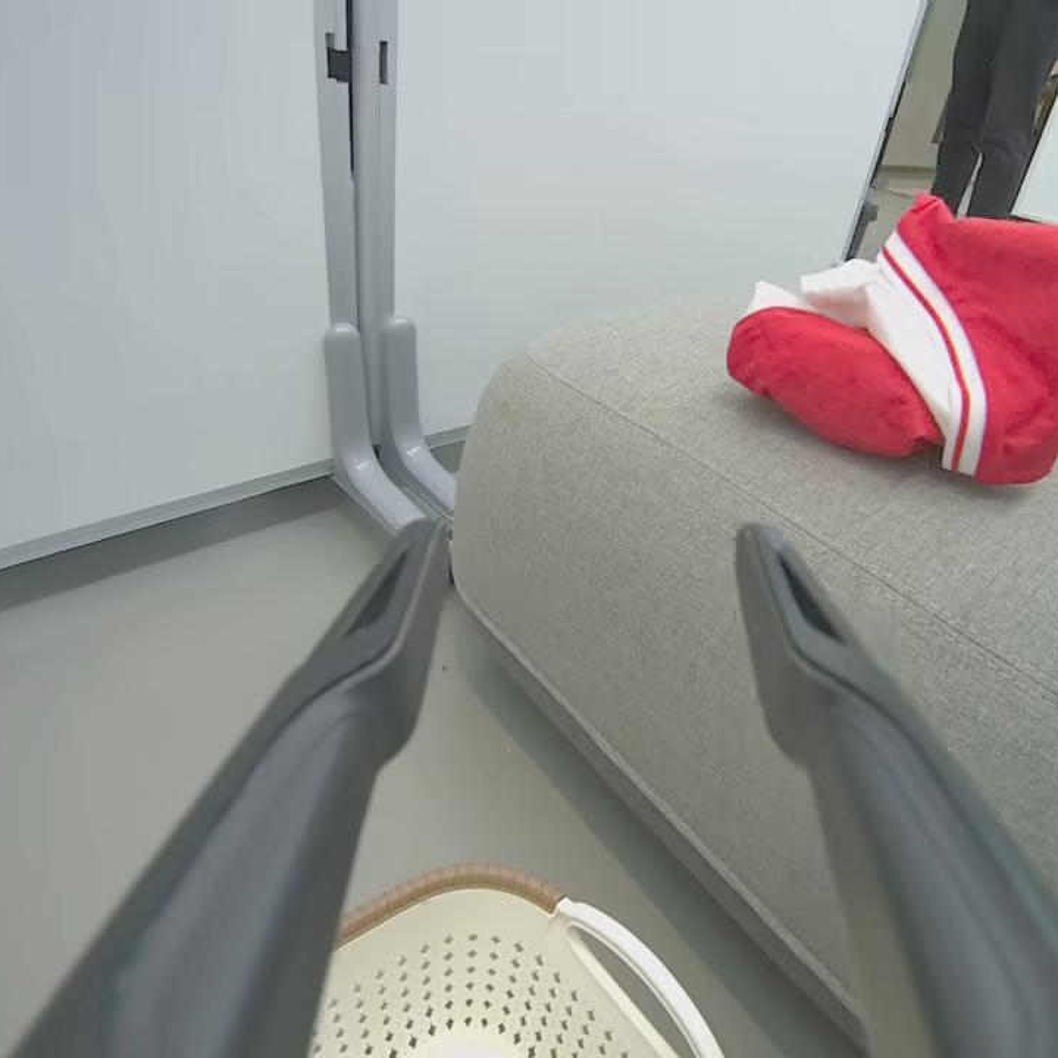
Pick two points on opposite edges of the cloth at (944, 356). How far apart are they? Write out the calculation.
Actual size ≈ 12.2 cm
Edges: (926, 446), (973, 219)
Apparent size = sqrt((973 - 926)^2 + (446 - 219)^2) = 232 px
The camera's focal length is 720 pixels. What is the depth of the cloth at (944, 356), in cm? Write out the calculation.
Distance from the camera = focal length * actual size / apparent size = 720 * 12.2 / 232 = 37.9 cm
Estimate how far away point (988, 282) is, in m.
0.363
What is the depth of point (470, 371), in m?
0.902
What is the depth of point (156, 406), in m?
0.664
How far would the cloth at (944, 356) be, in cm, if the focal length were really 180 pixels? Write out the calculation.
Distance from the camera = focal length * actual size / apparent size = 180 * 12.2 / 232 = 9.5 cm
